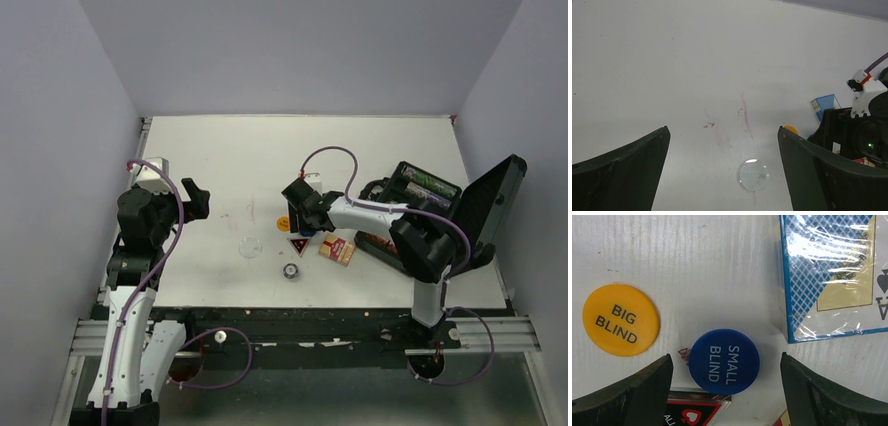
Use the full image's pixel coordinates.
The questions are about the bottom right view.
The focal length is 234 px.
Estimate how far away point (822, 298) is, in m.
0.129
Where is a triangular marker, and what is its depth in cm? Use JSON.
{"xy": [687, 421], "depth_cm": 17.0}
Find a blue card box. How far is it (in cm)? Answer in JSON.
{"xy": [841, 259], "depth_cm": 12.2}
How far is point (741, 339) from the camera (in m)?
0.150
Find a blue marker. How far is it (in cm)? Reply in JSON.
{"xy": [725, 361], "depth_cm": 15.4}
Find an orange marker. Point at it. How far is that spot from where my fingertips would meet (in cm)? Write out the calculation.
Where the fingertips would meet: at (726, 361), depth: about 14.9 cm
Orange marker: at (620, 320), depth: about 15.1 cm
Forward = object depth - fingertip depth = 15.1 - 14.9 = 0.2 cm
Right of the fingertips: about -6.9 cm
Down from the fingertips: about -2.6 cm
Straight-line distance = sqrt(forward^2 + right^2 + down^2) = sqrt(0.2^2 + (-6.9)^2 + (-2.6)^2) = 7.4 cm
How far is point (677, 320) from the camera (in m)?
0.154
